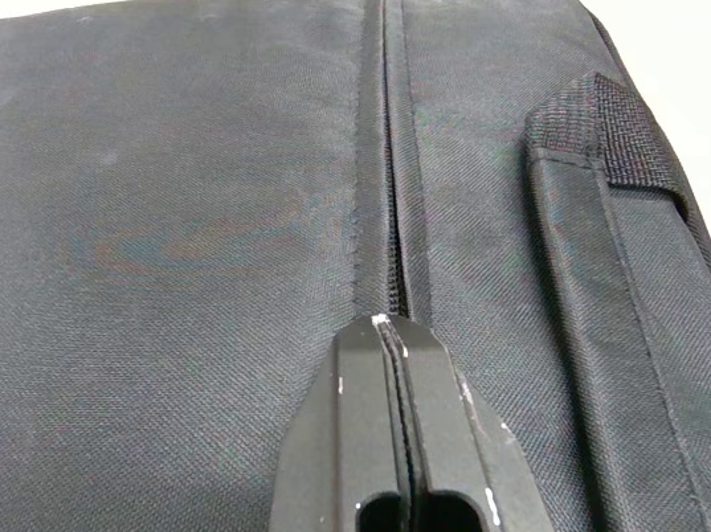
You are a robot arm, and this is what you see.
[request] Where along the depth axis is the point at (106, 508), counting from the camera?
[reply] Roughly 8.1 cm from the viewpoint.
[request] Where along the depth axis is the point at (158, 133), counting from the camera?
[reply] Roughly 14.4 cm from the viewpoint.
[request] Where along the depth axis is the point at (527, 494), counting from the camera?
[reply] Roughly 5.0 cm from the viewpoint.
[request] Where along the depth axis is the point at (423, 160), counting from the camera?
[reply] Roughly 12.5 cm from the viewpoint.
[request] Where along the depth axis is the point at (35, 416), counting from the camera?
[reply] Roughly 9.1 cm from the viewpoint.
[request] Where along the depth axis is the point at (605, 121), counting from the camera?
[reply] Roughly 13.7 cm from the viewpoint.
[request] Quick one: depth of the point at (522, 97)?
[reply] Roughly 14.5 cm.
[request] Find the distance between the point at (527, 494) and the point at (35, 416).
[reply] They're about 8.6 cm apart.
